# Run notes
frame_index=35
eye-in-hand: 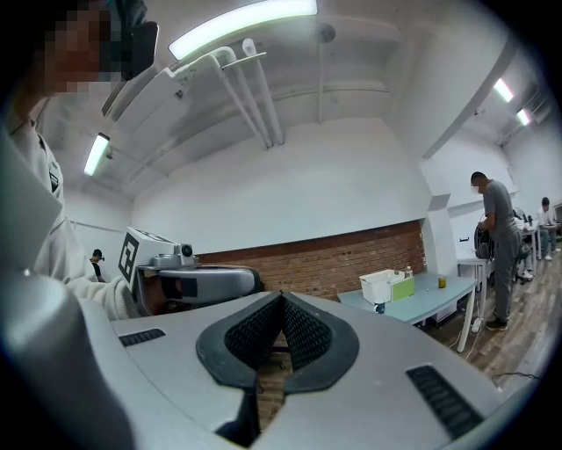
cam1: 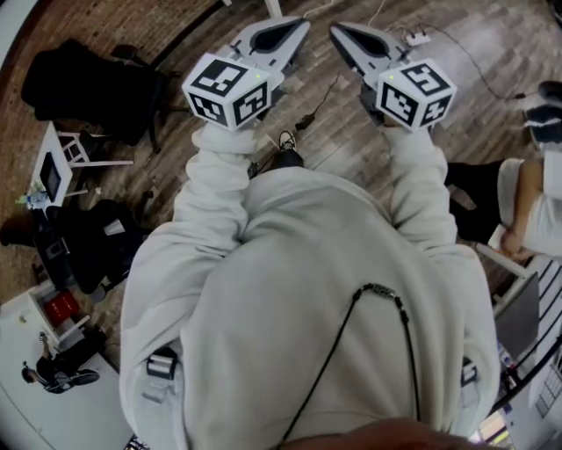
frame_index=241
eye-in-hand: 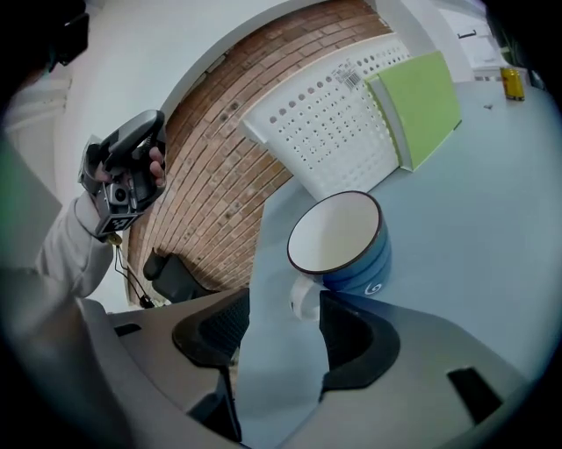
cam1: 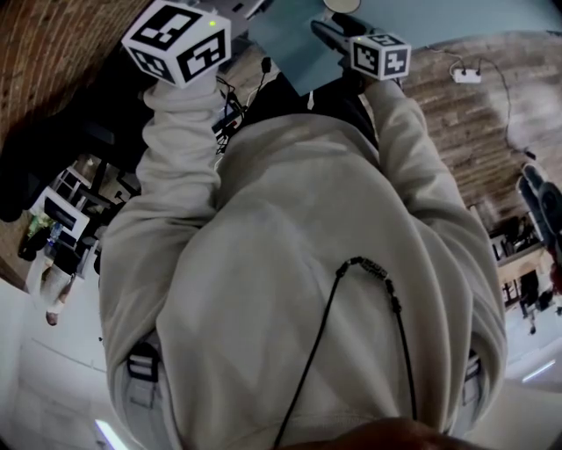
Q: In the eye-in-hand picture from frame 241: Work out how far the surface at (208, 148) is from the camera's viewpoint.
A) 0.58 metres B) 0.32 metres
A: A
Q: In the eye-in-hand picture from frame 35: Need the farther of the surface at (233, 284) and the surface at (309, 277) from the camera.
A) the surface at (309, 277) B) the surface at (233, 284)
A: A
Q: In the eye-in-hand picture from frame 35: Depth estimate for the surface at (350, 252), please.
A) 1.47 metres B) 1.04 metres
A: A
